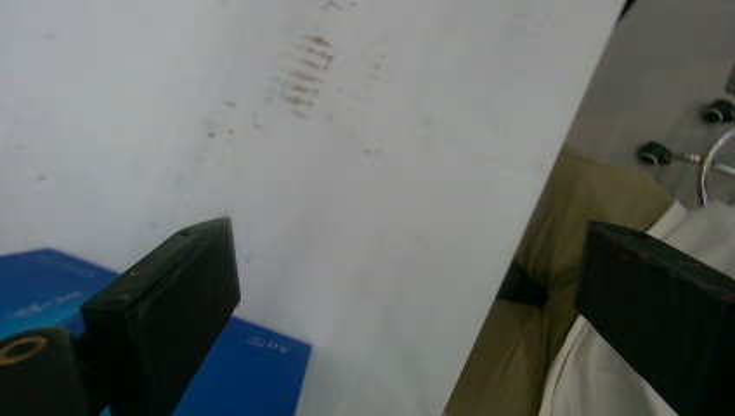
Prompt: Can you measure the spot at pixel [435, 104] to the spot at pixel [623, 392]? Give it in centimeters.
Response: 33.9 centimetres

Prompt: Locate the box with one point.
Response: [260, 364]

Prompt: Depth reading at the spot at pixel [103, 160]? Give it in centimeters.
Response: 32.3 centimetres

